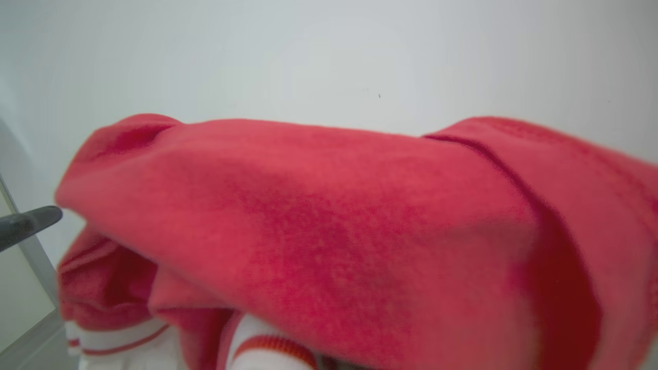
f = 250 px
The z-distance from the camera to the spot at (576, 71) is 51.9 cm.
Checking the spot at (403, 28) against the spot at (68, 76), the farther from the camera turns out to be the spot at (68, 76).
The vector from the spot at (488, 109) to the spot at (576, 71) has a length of 19.9 cm.
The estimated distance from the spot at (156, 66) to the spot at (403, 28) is 59.6 cm.
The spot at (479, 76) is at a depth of 55.0 cm.
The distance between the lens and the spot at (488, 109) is 57.3 cm.
